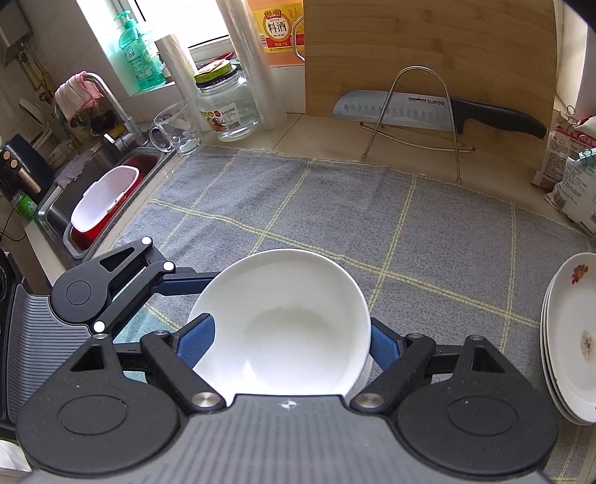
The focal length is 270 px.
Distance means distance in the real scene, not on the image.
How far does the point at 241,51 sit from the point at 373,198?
1.055 feet

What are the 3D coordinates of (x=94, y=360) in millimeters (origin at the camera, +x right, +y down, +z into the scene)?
(-64, 35, 70)

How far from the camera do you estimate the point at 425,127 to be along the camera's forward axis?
30.0 cm

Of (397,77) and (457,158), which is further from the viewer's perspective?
(457,158)

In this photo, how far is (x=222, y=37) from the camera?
53.5 centimetres

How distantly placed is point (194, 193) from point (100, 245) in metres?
0.226

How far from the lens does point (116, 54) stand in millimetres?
550

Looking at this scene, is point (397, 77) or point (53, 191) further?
point (53, 191)

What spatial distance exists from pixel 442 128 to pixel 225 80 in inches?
14.32

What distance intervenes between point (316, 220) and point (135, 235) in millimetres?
305

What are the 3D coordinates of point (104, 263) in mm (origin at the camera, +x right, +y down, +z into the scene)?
(-124, 5, 157)

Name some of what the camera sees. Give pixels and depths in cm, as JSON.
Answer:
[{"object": "grey checked cloth", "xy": [335, 209], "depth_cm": 34.1}]

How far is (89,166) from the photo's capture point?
0.816 metres

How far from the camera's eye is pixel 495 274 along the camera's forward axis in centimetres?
24.1

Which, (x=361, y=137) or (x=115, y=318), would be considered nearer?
(x=115, y=318)

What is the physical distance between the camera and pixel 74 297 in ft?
0.439

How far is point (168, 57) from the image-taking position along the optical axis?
15.96 inches

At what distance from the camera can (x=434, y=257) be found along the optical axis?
27.4 centimetres
